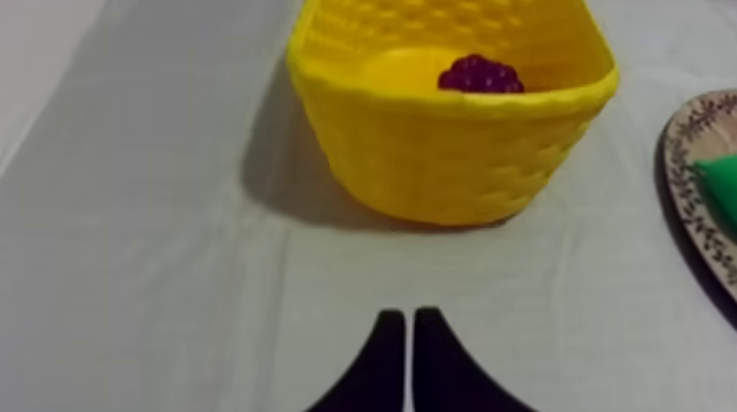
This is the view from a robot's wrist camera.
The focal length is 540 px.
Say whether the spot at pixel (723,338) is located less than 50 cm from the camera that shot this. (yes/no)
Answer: Yes.
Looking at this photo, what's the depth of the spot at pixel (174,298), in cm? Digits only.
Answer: 31.5
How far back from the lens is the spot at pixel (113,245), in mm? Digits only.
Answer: 342
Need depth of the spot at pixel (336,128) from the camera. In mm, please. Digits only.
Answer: 291
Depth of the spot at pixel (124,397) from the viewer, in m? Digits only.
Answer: 0.270
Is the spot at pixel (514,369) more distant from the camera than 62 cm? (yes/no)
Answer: No.
